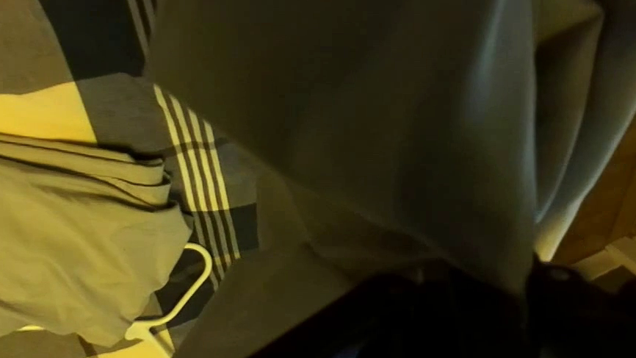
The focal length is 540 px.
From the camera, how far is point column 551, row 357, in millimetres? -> 104mm
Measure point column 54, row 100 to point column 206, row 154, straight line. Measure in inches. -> 5.2in
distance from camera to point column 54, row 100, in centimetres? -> 45.5cm
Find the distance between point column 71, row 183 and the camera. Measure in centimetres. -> 47.3cm
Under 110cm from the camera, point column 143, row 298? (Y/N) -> Y
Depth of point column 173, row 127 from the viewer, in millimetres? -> 502mm
